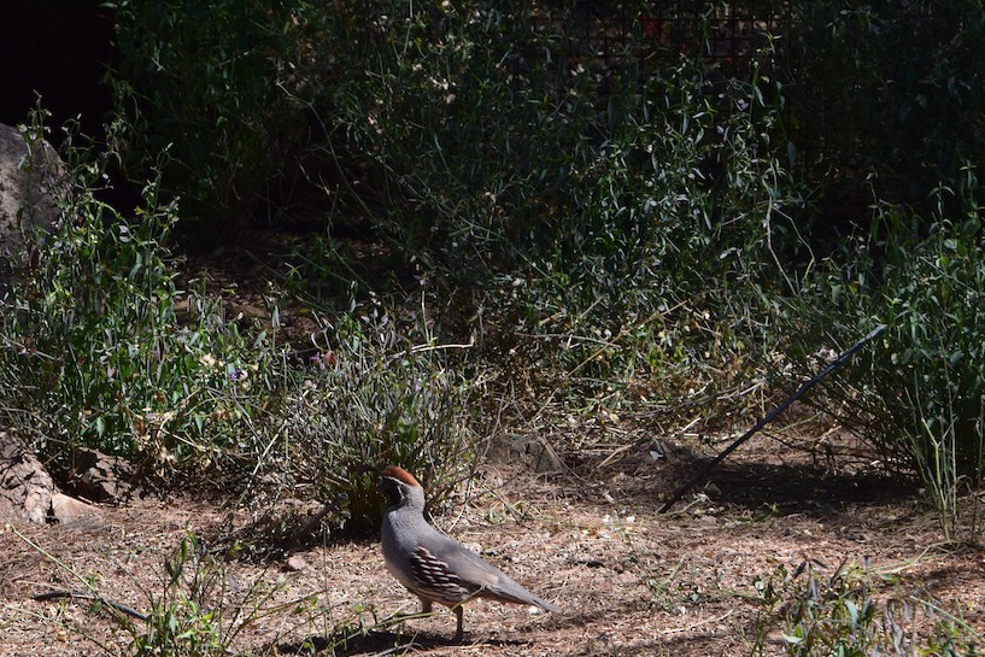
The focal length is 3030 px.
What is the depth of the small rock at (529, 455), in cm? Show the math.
Edge pixels: (488, 448), (563, 464)
Actual size ≈ 32.2 cm
Apparent size = sqrt((563 - 488)^2 + (464 - 448)^2) = 77 px
Distance from the camera = focal length * actual size / apparent size = 3030 * 32.2 / 77 = 1267.1 cm
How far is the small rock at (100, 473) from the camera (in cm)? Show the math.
Edge pixels: (73, 472), (135, 472)
Actual size ≈ 25.7 cm
Apparent size = 135 - 73 = 62 px
Distance from the camera = focal length * actual size / apparent size = 3030 * 25.7 / 62 = 1256.0 cm
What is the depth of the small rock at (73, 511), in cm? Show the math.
Edge pixels: (50, 503), (103, 524)
Actual size ≈ 23.0 cm
Apparent size = sqrt((103 - 50)^2 + (524 - 503)^2) = 57 px
Distance from the camera = focal length * actual size / apparent size = 3030 * 23.0 / 57 = 1222.6 cm
